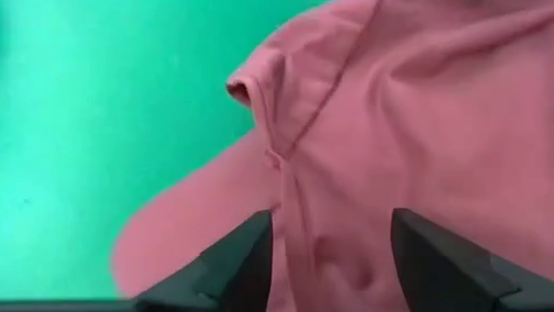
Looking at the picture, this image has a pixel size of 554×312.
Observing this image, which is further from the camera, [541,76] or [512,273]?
[541,76]

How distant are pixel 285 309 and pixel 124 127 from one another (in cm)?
12.3

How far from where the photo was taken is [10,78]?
20.2cm

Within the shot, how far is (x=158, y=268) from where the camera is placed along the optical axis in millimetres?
162

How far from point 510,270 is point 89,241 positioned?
0.594 feet

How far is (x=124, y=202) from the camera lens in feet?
0.59

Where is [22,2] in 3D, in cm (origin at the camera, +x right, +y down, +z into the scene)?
(-14.2, -8.6, 21.0)

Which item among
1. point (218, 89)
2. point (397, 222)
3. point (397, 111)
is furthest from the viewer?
point (218, 89)

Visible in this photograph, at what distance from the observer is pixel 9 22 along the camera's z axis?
209mm

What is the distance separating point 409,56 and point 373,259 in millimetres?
79

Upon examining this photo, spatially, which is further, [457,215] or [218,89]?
[218,89]

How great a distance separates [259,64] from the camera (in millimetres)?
141

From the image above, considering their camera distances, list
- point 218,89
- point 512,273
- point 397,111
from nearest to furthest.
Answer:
point 512,273 < point 397,111 < point 218,89

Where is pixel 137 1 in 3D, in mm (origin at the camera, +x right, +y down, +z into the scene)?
(-75, -84, 200)

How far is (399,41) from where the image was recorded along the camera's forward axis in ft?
0.47

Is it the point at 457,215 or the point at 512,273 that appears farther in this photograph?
the point at 457,215

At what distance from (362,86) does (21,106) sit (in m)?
0.18

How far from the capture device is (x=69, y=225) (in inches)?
7.20

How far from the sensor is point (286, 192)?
0.14 meters

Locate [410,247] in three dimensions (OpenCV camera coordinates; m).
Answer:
(0.034, 0.024, 0.088)

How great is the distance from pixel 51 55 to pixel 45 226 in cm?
9.2

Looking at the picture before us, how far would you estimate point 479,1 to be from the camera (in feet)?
0.46

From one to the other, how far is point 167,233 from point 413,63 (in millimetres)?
130
